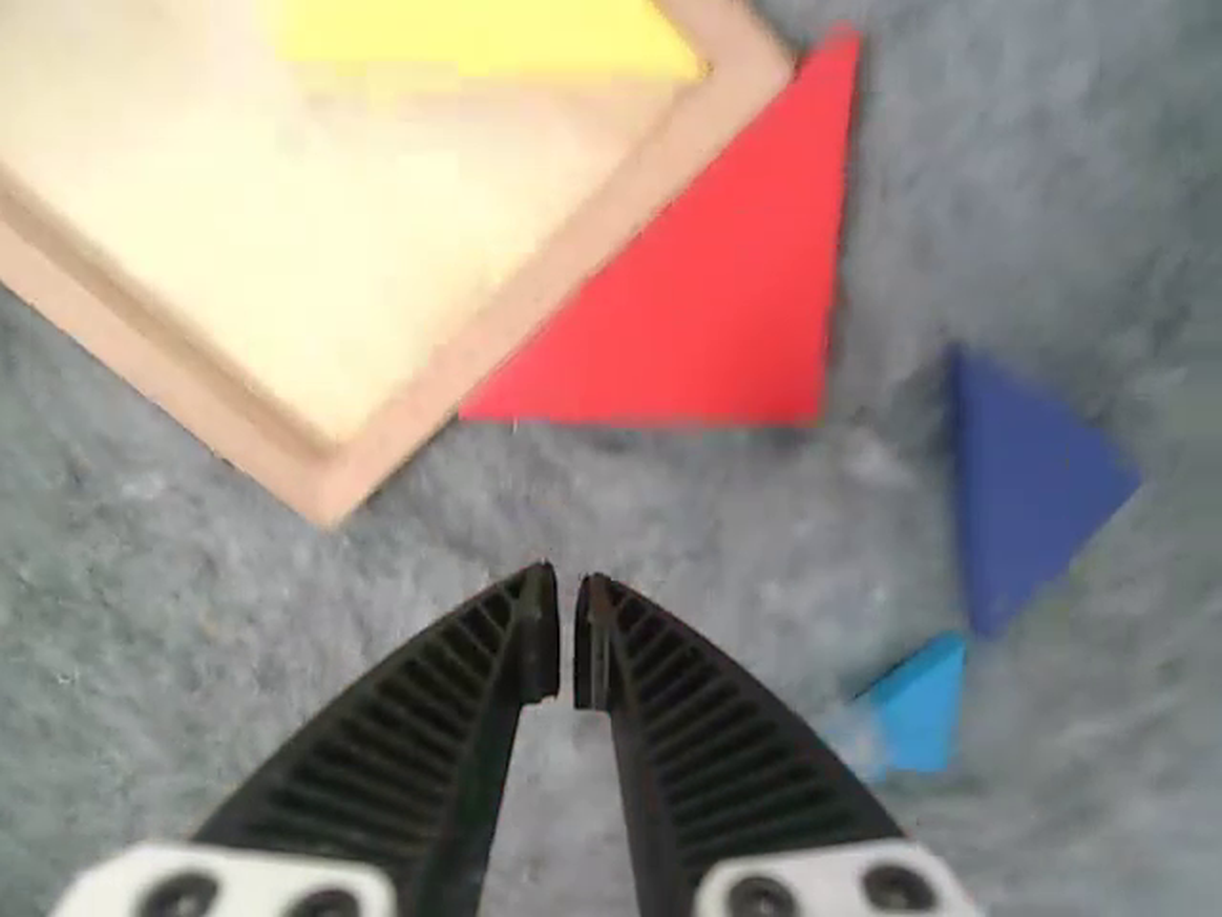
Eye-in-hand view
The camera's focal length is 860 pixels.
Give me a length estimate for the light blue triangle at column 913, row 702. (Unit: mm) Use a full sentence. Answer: The overall length of the light blue triangle at column 913, row 702 works out to 29 mm.
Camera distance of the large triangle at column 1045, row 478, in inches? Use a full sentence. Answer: The camera sees the large triangle at column 1045, row 478 at a depth of 6.7 in.
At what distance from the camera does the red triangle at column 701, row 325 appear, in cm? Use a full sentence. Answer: The depth of the red triangle at column 701, row 325 is 16.2 cm.
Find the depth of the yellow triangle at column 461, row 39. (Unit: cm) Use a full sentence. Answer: The estimated depth of the yellow triangle at column 461, row 39 from the camera is 14.8 cm.
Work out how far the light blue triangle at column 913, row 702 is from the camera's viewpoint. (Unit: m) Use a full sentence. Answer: The camera sees the light blue triangle at column 913, row 702 at a depth of 0.193 m.
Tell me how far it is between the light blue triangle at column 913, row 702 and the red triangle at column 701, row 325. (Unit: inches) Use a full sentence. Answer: From the light blue triangle at column 913, row 702 to the red triangle at column 701, row 325 it is 3.9 in.
